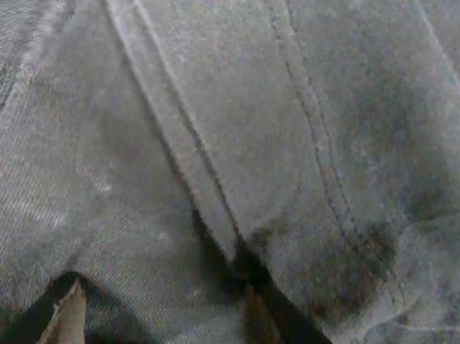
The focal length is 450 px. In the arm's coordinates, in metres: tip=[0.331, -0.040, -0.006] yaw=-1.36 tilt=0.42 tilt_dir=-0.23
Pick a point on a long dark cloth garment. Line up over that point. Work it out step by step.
Long dark cloth garment: pixel (282, 71)
Spot straight below the gripper: (156, 281)
Error right in the image ≈ 0.029 m
Error up in the image ≈ 0.049 m
Image right, in the arm's axes = (cos(yaw), sin(yaw)) = (cos(-1.36), sin(-1.36)) = (0.209, -0.978)
Image up, in the arm's axes = (-sin(yaw), cos(yaw)) = (0.978, 0.209)
Move = error right * image right + error up * image up = 0.029 * (0.209, -0.978) + 0.049 * (0.978, 0.209) = (0.054, -0.018) m
Goal = tip + move = (0.331, -0.040) + (0.054, -0.018) = (0.385, -0.058) m
Distance to move = sqrt(0.054^2 + (-0.018)^2) = 0.057 m
Lined up before moving (within 0.02 m)? 0.057 >= 0.02, so no
